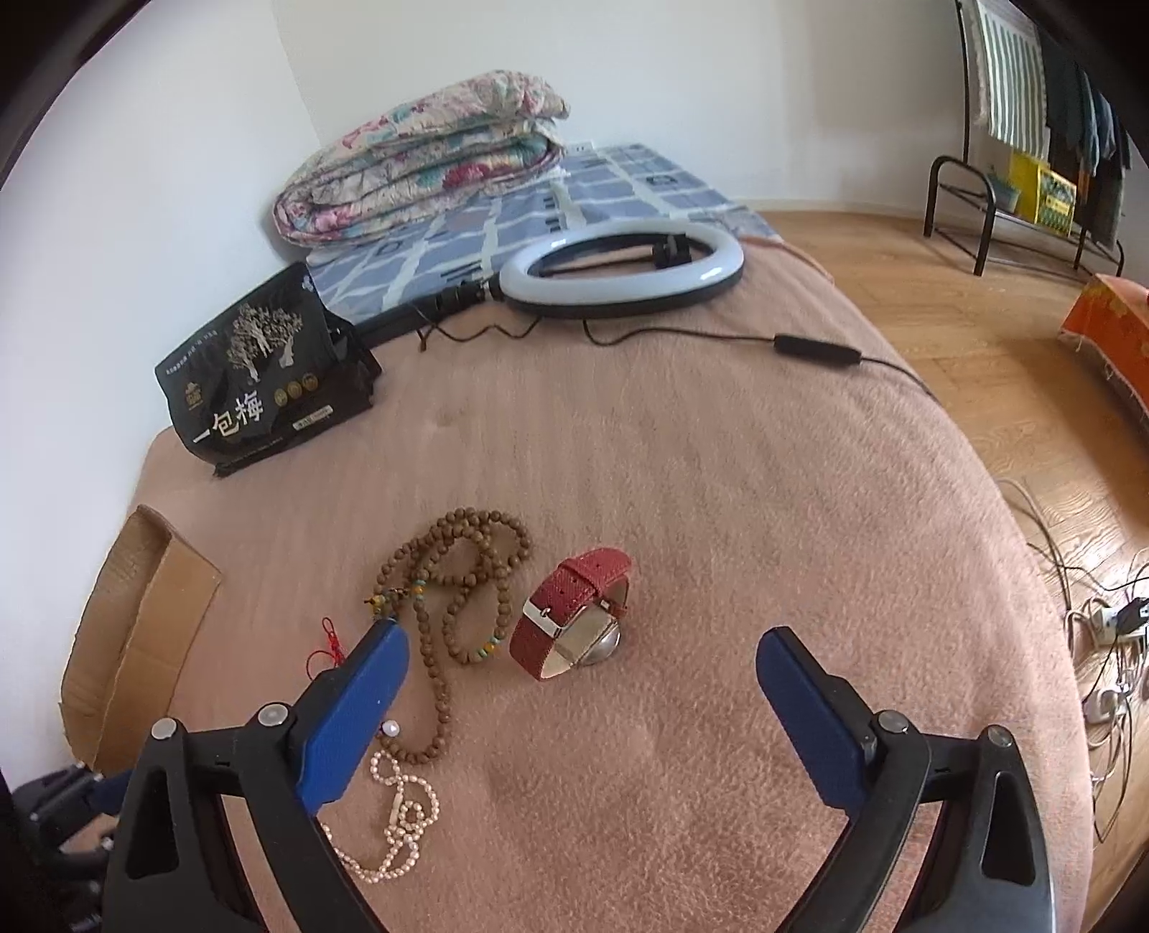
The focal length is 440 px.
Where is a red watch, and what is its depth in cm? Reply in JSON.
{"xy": [568, 623], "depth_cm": 16.0}
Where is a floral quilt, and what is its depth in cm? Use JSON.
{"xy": [485, 134], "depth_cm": 71.6}
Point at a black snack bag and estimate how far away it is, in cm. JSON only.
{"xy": [277, 370], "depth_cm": 32.2}
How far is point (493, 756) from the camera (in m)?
0.177
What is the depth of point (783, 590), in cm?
19.6
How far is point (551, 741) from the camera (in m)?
0.177
